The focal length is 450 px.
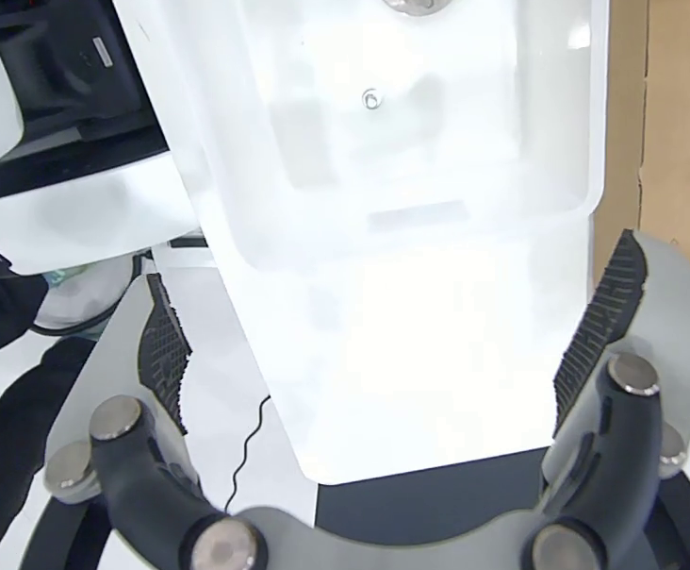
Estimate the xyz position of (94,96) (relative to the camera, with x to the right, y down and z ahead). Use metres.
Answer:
(-0.360, -0.267, 0.663)

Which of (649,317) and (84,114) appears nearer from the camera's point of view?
(649,317)

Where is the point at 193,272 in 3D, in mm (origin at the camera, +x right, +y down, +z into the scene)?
(-377, -32, 1157)

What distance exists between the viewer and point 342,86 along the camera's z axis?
291mm

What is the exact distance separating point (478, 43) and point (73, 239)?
2.234 feet

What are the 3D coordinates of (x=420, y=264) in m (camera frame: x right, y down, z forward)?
(0.055, -0.015, 0.358)

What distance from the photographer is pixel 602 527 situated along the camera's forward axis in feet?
0.203

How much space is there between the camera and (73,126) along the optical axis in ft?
2.274

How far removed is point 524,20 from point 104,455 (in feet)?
1.000

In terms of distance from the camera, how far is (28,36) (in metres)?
0.600

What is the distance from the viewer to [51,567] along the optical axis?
0.079 meters

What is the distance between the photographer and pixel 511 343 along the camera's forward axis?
1.288 ft

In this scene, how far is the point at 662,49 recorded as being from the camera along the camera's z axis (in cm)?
26.3

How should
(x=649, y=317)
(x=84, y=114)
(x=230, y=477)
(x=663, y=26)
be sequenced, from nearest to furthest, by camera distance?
(x=649, y=317), (x=663, y=26), (x=84, y=114), (x=230, y=477)

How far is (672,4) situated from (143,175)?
66.1 centimetres

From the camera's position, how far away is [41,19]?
59.1 centimetres

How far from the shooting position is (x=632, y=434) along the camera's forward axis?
0.070 metres

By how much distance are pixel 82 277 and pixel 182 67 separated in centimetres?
110.0

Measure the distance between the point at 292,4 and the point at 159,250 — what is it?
0.941m

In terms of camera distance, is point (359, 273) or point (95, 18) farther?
point (95, 18)

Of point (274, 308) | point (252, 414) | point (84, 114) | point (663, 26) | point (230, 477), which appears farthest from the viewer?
point (230, 477)

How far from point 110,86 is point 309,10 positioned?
51.0 cm

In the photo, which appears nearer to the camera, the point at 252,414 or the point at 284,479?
the point at 252,414
